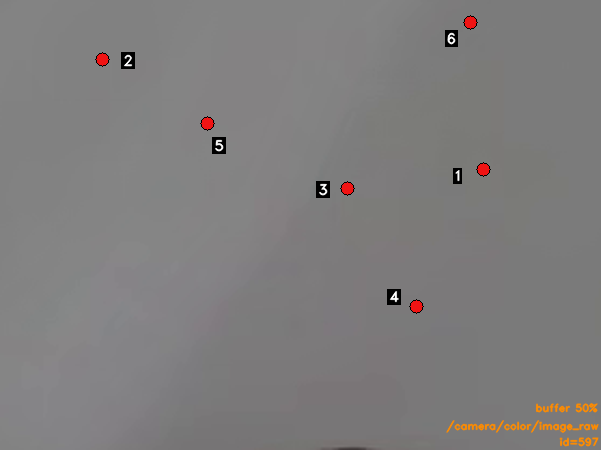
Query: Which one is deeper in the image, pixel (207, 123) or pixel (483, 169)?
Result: Pixel (207, 123).
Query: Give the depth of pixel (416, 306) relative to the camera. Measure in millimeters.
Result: 508 mm.
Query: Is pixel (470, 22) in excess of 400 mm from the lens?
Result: Yes.
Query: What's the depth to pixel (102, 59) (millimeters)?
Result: 615 mm.
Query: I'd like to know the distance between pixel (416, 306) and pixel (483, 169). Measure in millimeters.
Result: 60 mm.
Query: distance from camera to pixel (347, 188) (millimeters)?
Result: 532 mm.
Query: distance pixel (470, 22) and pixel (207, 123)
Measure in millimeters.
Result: 132 mm.
